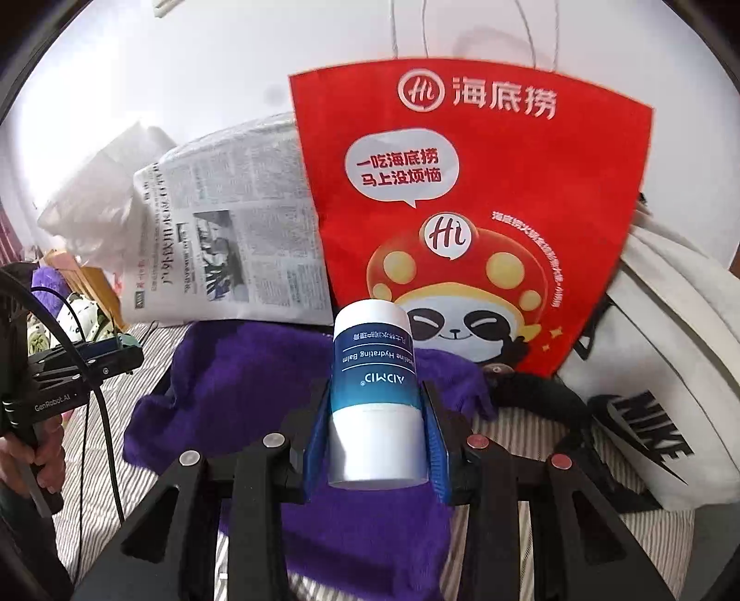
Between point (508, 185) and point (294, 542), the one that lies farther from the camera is point (294, 542).
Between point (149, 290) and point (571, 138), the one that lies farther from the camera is point (149, 290).
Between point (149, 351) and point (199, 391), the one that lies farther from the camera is point (149, 351).
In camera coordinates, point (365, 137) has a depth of 6.0 inches.
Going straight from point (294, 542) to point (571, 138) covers 13.5 inches.
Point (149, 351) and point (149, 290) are 6.3 inches apart.
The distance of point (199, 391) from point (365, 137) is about 12.3 inches.
